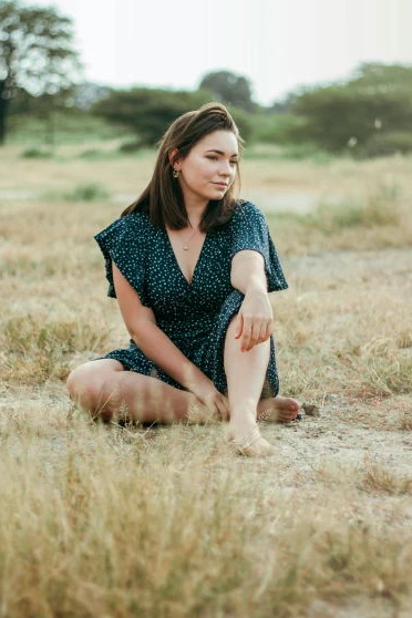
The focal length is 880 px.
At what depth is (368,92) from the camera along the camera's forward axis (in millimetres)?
27985

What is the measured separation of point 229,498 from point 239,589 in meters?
0.42

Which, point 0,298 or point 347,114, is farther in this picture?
point 347,114

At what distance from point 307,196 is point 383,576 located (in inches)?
447

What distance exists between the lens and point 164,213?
3350 mm

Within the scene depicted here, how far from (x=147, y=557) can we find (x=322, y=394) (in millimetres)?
1904

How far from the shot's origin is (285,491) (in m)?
2.50

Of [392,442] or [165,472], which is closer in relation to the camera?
[165,472]

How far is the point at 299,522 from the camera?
83.6 inches

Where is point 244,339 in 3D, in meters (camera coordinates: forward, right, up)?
(2.96, 0.13, -0.10)

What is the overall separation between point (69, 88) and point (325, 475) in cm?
3749

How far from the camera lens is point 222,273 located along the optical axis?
3.31 m

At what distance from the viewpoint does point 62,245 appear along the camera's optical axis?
7.47 meters

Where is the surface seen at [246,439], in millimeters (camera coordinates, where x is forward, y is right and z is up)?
(2867, 130, -420)

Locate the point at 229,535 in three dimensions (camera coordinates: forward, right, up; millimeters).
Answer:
(2027, 54, -517)

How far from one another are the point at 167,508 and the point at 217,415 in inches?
45.5

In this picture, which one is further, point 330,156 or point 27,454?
point 330,156

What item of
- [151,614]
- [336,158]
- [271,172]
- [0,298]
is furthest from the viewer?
[336,158]

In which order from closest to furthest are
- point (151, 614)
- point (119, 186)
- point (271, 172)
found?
point (151, 614)
point (119, 186)
point (271, 172)

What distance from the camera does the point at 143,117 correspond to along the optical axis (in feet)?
107

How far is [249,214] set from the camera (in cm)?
339

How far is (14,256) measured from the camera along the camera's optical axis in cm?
688

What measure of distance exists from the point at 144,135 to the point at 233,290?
30.4 metres
